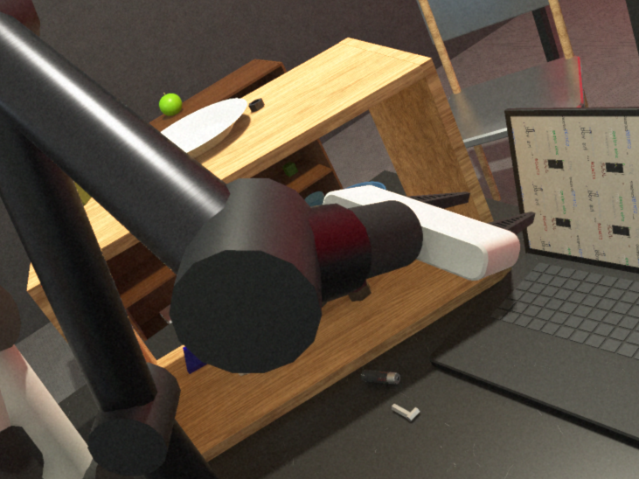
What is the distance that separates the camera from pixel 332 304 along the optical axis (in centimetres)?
106.4

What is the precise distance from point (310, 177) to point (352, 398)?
167.7cm

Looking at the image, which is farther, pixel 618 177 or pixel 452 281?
pixel 452 281

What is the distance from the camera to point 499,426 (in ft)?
2.501

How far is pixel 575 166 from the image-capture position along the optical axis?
85.4cm

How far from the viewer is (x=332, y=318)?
1.034 metres

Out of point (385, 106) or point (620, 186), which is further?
point (385, 106)

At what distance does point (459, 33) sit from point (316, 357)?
1.695 m

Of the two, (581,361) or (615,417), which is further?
(581,361)

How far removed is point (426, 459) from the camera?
768mm

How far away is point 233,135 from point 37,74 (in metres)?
0.472

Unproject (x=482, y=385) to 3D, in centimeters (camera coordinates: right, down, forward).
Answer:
(18.7, 16.6, 81.8)

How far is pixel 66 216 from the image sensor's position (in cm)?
57.1

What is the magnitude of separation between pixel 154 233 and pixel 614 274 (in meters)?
0.655

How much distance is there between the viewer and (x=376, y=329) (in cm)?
96.7

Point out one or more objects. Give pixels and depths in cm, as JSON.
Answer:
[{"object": "battery", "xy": [380, 377], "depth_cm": 88.9}, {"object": "plate", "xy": [205, 127], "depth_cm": 98.5}, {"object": "hex key", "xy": [406, 413], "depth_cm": 82.7}]

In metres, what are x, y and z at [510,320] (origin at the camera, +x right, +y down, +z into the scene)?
(0.232, 0.099, 0.872)

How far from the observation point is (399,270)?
1.063 meters
